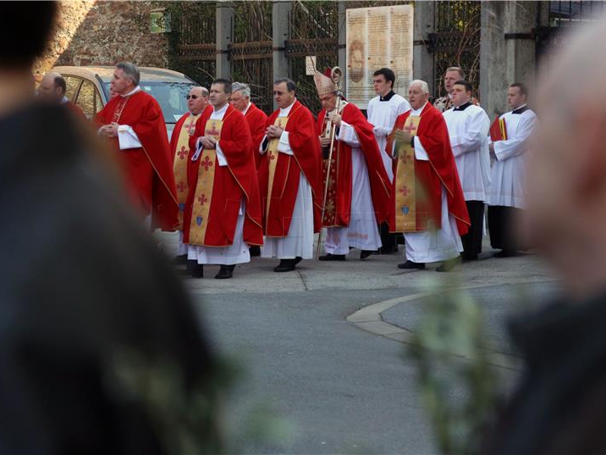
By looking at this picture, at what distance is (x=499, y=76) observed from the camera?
45.0ft

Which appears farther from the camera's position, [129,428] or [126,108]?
[126,108]

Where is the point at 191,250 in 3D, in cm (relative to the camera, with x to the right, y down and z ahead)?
(-100, 21, 1065)

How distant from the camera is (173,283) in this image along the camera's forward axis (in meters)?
1.22

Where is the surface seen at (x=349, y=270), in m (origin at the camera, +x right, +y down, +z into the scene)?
(0.43, 0.39, 10.70)

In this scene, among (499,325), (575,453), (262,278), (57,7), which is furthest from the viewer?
(262,278)

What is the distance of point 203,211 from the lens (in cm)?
1067

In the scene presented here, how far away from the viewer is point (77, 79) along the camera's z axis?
1476cm

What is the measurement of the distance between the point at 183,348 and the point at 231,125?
30.8 feet

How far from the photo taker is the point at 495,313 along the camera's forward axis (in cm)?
806

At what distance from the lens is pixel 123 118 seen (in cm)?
1048

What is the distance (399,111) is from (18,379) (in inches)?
438

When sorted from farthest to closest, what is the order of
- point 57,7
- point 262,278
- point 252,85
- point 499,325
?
point 252,85 > point 262,278 > point 499,325 > point 57,7

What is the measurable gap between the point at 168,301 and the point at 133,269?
6cm

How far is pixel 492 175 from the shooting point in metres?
12.1

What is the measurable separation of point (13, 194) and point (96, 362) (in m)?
0.18

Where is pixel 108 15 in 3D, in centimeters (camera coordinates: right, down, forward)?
(-329, -358, 1998)

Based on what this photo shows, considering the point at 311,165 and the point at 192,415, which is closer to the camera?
the point at 192,415

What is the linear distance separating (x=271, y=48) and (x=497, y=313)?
1008cm

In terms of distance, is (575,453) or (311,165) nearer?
(575,453)

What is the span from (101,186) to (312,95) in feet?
53.5

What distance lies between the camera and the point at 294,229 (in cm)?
1103

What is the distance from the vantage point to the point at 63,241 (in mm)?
1106
